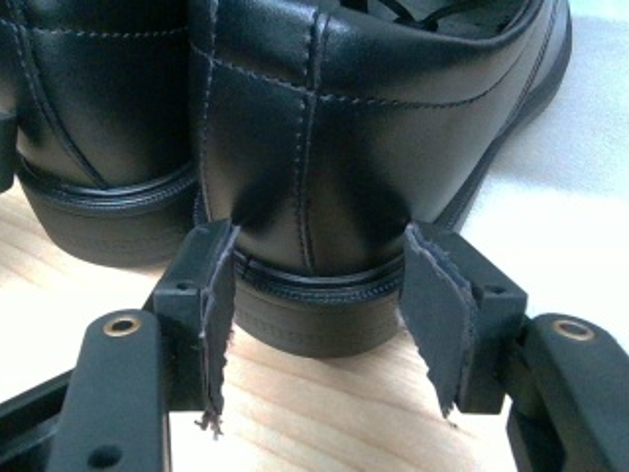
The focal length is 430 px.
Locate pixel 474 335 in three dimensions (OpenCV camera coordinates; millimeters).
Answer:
(27, 17, 75)

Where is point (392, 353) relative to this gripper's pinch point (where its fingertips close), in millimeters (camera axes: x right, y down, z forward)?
(28, 32, 36)

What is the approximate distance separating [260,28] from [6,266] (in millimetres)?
166

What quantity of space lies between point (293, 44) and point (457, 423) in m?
0.12

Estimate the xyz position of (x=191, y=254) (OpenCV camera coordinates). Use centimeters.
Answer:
(-2.4, 0.4, 8.2)

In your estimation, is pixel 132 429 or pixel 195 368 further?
pixel 195 368

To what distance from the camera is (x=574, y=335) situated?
0.230ft

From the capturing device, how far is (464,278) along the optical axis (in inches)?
3.07

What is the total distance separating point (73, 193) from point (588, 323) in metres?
0.15

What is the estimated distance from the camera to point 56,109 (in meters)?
0.12

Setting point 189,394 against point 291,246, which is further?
point 291,246

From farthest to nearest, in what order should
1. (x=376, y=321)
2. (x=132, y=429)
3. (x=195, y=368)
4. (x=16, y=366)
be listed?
(x=16, y=366)
(x=376, y=321)
(x=195, y=368)
(x=132, y=429)

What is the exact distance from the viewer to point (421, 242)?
0.307 feet

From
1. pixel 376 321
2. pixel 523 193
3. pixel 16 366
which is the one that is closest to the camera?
pixel 376 321

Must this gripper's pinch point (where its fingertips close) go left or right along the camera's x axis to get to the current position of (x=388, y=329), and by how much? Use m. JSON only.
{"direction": "right", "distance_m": 0.024}

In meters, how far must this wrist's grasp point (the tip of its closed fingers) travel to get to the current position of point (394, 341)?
0.06

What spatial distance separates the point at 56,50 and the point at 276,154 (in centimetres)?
7.4

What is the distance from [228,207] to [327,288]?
30 mm

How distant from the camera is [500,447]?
0.437ft

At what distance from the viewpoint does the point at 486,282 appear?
7.6cm

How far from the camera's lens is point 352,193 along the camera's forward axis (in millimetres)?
88

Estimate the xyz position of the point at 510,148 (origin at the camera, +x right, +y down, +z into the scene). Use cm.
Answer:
(8.5, -3.9, 19.6)

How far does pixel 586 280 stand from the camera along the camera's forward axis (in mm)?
161

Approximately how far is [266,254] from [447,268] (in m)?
0.04

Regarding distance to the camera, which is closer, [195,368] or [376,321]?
[195,368]

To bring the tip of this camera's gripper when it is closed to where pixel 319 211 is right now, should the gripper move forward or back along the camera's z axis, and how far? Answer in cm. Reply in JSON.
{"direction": "back", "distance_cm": 2.3}

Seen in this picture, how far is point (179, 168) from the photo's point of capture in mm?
151
